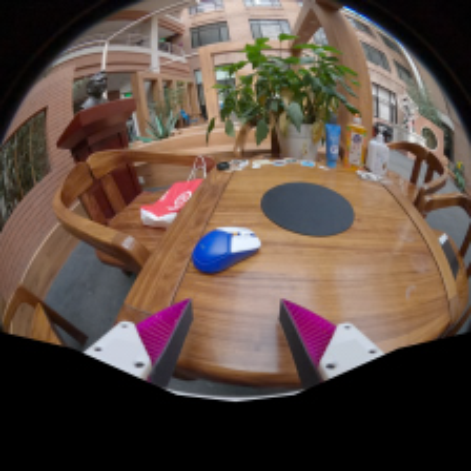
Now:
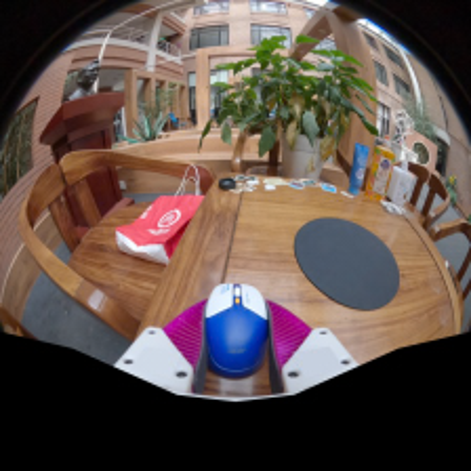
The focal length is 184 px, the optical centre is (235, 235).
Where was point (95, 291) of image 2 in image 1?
[128, 237]
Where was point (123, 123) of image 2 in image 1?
[135, 124]
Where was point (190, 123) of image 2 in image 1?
[201, 118]
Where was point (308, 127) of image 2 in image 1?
[294, 116]
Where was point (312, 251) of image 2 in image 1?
[274, 201]
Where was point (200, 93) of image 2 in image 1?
[208, 89]
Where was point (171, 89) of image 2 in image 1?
[179, 87]
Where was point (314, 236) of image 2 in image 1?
[279, 193]
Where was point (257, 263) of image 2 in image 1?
[233, 209]
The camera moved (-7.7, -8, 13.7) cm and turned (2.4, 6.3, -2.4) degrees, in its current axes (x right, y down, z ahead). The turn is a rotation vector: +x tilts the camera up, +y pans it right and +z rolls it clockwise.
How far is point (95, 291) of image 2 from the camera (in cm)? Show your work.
In image 1: (128, 237)
Lens distortion: too large to triangulate
Estimated depth ≈ 21.2 cm
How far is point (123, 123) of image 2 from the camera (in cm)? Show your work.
In image 1: (135, 124)
Lens distortion: too large to triangulate
Estimated depth ≈ 395.8 cm
